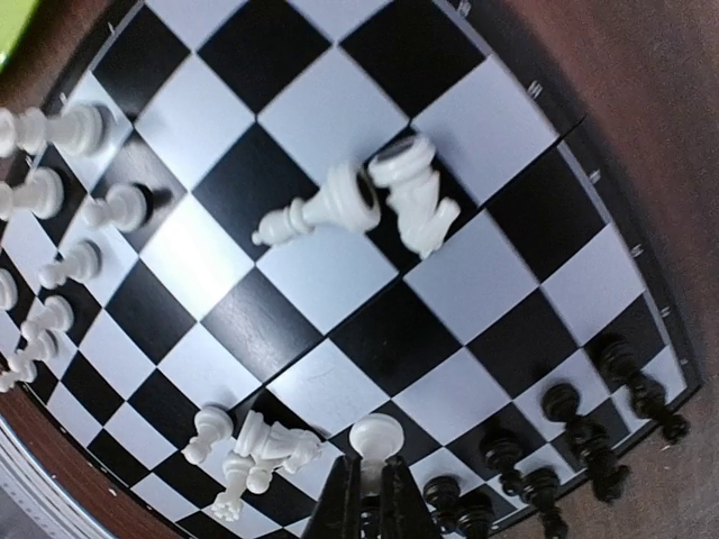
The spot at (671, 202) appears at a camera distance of 118 mm.
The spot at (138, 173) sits 109 mm from the camera.
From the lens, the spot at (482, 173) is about 105 mm away.
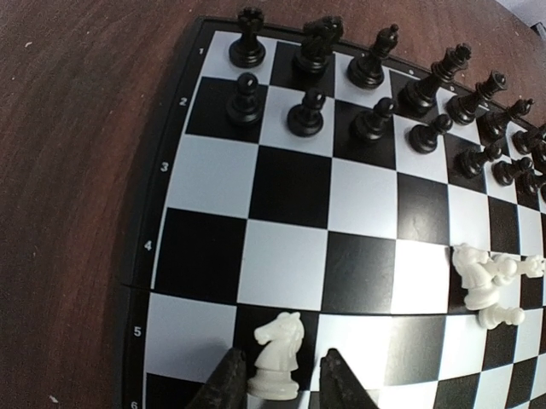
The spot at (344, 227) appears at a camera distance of 114 mm.
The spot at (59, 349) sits 96 mm from the camera.
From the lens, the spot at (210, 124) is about 115 mm away.
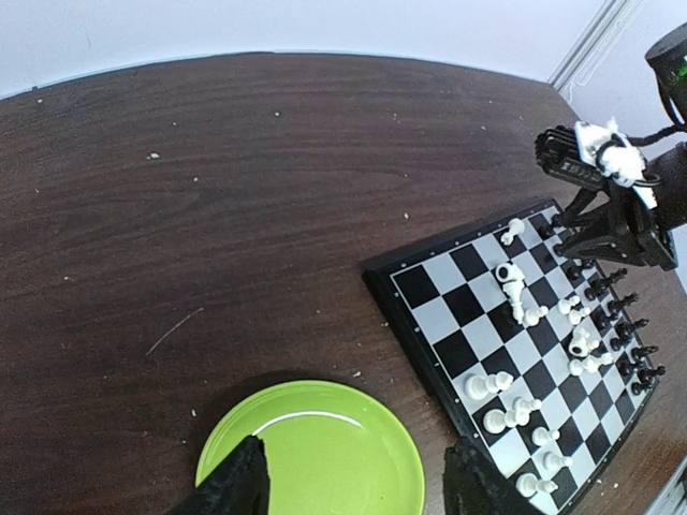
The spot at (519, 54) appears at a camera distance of 570 mm.
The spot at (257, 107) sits 362 mm from the camera.
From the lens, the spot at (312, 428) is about 229 mm away.
